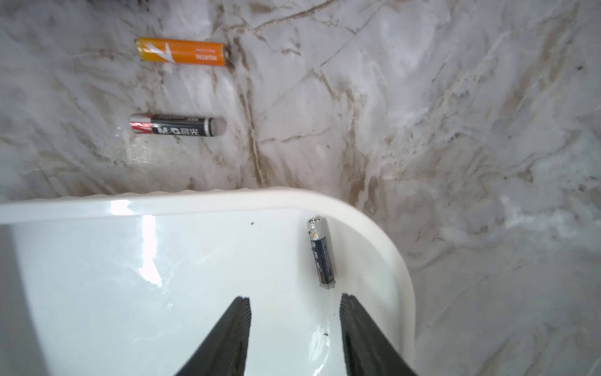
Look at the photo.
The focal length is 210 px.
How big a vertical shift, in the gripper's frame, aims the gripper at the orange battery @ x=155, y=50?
9.8 cm up
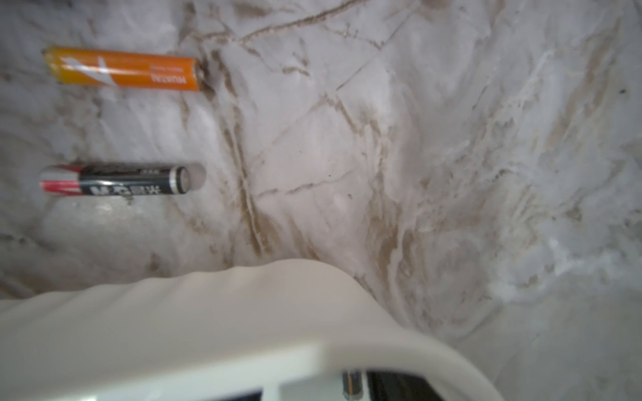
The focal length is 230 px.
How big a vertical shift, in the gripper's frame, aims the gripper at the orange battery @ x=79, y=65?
9.1 cm up
